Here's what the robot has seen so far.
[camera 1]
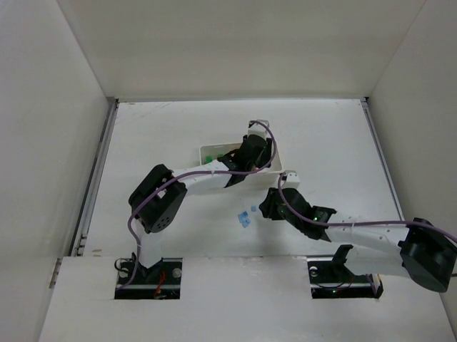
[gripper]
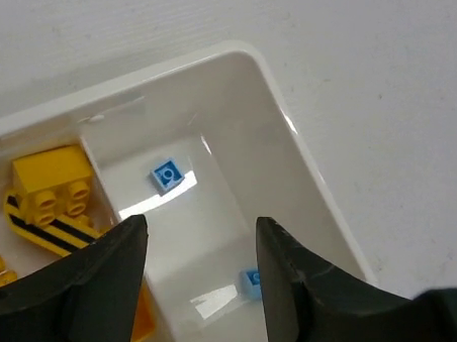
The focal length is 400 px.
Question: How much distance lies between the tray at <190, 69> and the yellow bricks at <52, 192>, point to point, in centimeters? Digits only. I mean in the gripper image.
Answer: 8.5

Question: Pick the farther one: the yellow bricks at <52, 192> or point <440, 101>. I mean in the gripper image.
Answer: point <440, 101>

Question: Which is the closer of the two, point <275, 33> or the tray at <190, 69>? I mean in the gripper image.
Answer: tray at <190, 69>

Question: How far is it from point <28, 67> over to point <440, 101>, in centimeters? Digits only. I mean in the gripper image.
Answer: 31.5

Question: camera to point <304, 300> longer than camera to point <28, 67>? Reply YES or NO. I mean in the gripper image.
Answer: NO

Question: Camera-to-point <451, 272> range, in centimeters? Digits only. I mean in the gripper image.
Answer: 30.1

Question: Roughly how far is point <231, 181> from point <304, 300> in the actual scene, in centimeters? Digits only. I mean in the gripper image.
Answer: 18.7

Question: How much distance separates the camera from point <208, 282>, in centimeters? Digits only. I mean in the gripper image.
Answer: 24.9

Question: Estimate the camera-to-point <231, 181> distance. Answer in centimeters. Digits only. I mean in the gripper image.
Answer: 25.8

